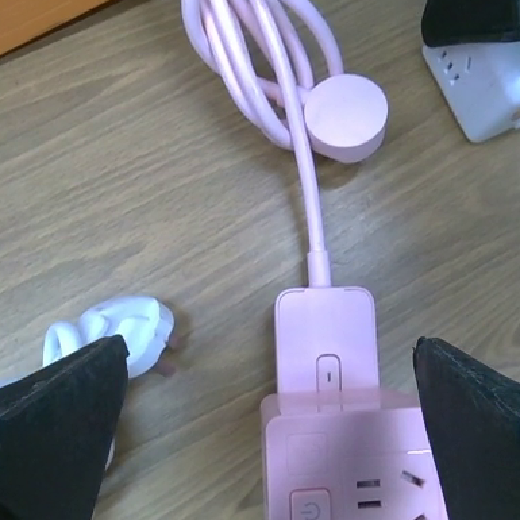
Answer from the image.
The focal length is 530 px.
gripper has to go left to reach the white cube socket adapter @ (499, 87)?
No

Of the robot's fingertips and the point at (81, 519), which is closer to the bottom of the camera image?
The point at (81, 519)

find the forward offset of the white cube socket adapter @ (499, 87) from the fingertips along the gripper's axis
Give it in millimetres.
127 mm

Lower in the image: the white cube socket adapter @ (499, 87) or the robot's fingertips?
The robot's fingertips

